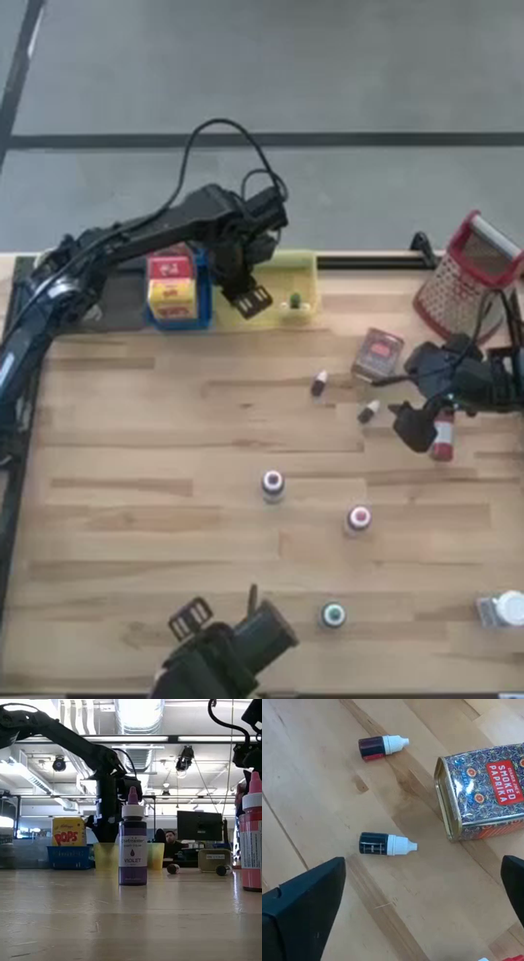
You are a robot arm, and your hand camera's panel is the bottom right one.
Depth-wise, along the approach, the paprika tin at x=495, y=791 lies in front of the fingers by 85mm.
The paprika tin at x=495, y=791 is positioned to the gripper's right.
